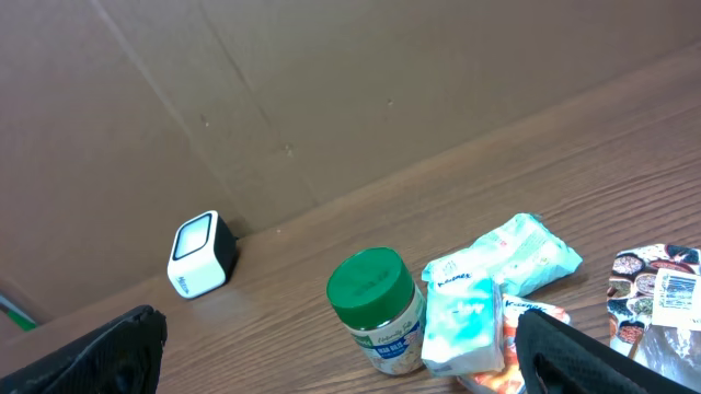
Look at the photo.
1. Identify whichever of the jar located at (378, 310) and the scanner located at (199, 254) lies farther from the camera.
The scanner
2. how wide the scanner located at (199, 254) is in cm?
~12.6cm
